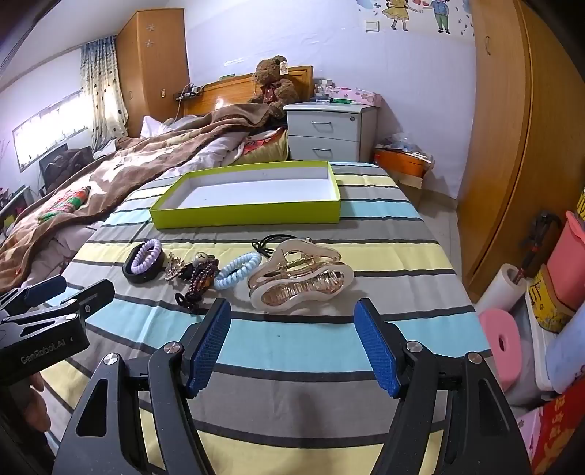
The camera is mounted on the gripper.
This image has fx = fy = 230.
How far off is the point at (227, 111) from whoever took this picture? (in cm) 110.6cm.
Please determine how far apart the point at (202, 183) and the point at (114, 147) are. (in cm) 238.5cm.
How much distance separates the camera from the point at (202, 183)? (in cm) 41.2cm.
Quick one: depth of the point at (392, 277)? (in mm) 211mm.
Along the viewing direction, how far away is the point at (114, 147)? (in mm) 1721mm.
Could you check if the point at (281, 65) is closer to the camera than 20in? No.
